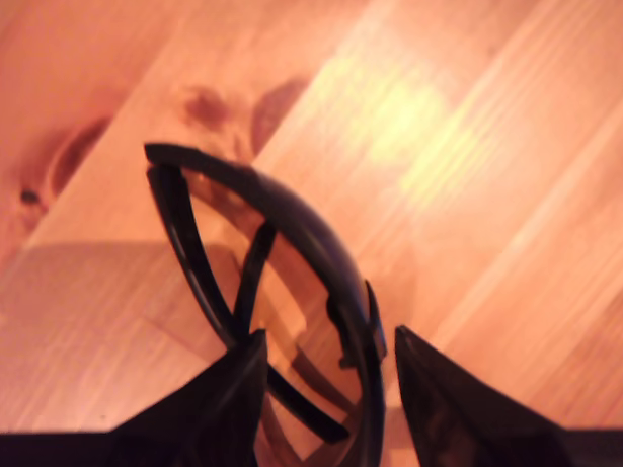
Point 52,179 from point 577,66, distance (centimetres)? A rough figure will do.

It comes to 19 cm.

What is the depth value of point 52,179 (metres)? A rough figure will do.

The depth is 0.16 m.

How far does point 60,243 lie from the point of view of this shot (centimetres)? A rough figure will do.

17 cm, roughly.

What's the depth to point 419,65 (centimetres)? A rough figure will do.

About 17 cm from the camera.

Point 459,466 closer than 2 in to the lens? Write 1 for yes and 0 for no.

0

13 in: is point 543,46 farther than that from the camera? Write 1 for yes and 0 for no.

0

